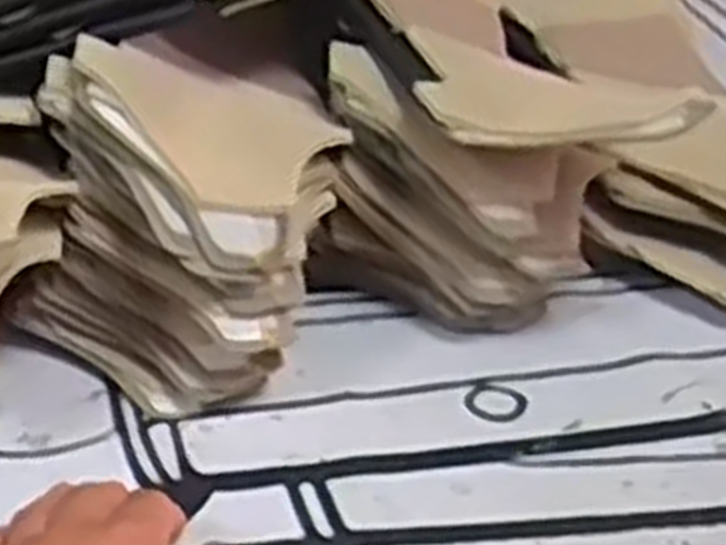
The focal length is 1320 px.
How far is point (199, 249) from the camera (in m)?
0.620
